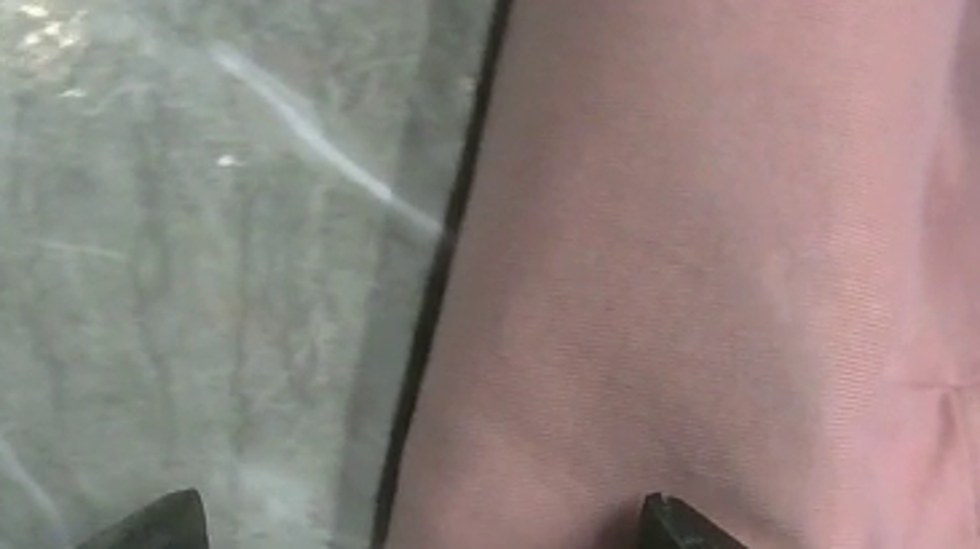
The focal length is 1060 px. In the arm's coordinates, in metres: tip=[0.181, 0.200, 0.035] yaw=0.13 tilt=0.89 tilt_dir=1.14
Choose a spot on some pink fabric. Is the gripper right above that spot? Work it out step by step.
Pink fabric: pixel (852, 6)
Where the gripper would land: (396, 511)
Offset right in the image ≈ 0.058 m
Offset up in the image ≈ 0.072 m
Image right, in the arm's axes = (cos(yaw), sin(yaw)) = (cos(0.13), sin(0.13)) = (0.992, 0.130)
Image up, in the arm's axes = (-sin(yaw), cos(yaw)) = (-0.130, 0.992)
Move = offset right * image right + offset up * image up = 0.058 * (0.992, 0.130) + 0.072 * (-0.130, 0.992) = (0.048, 0.079) m
Target = tip + move = (0.181, 0.200) + (0.048, 0.079) = (0.229, 0.279) m
Length of the move = sqrt(0.048^2 + 0.079^2) = 0.092 m
Lined up (within 0.02 m)? 0.092 >= 0.02, so no
